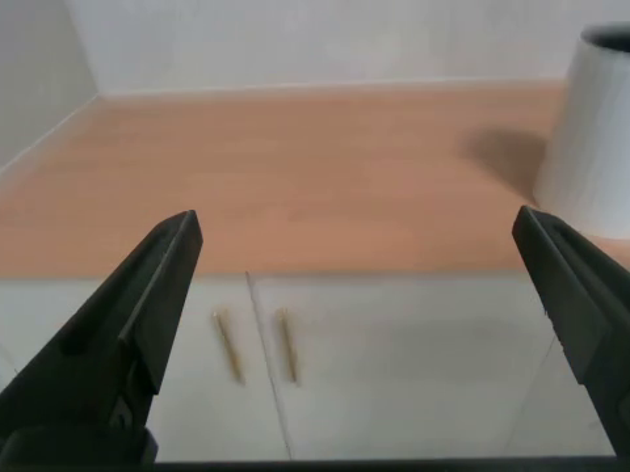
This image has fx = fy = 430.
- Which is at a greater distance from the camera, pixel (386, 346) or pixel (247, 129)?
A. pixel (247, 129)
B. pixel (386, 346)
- A
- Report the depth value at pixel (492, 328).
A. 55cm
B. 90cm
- A
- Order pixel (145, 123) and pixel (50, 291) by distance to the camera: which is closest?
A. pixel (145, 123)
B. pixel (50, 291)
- B
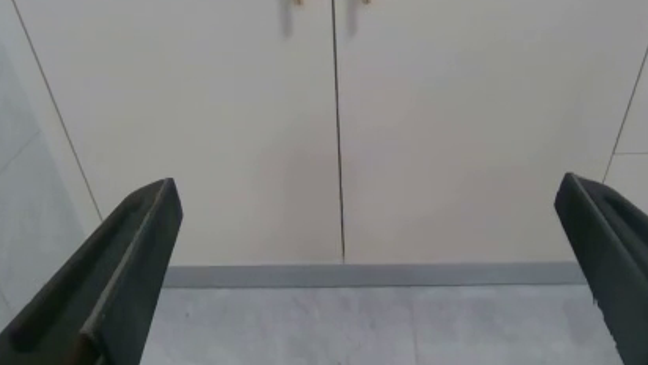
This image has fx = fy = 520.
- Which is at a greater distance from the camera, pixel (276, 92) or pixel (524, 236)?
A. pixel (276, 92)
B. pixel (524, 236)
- B
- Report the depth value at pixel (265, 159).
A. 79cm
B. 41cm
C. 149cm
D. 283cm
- A
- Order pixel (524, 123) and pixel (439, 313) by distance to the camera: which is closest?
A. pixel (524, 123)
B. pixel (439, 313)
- A
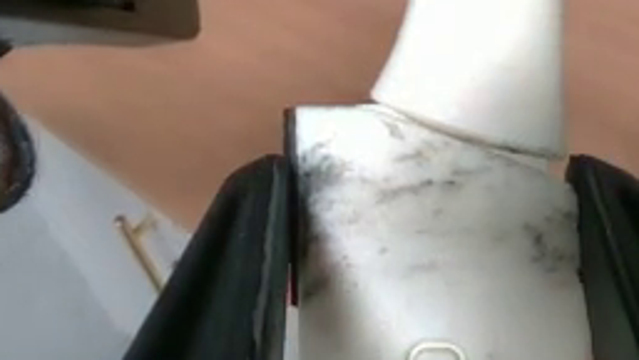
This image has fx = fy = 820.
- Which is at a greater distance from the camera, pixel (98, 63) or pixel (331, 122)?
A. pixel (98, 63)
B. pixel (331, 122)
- A
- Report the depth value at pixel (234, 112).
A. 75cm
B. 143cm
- A
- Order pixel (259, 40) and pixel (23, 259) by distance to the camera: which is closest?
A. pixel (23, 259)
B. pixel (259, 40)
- B
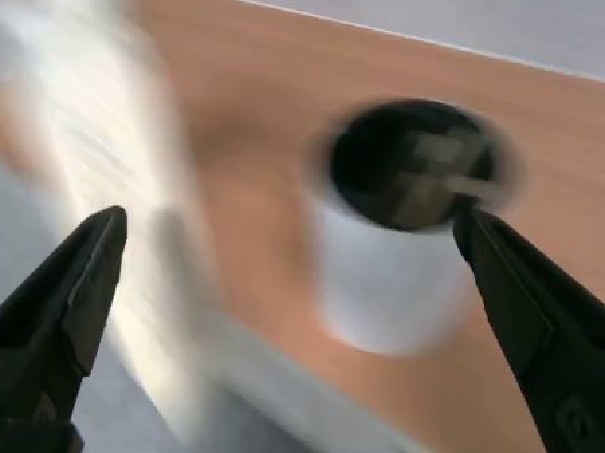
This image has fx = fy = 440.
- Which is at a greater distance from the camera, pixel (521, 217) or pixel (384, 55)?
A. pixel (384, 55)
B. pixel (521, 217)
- A
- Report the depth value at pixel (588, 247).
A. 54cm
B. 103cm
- A
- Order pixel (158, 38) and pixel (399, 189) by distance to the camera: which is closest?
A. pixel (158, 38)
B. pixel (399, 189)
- B
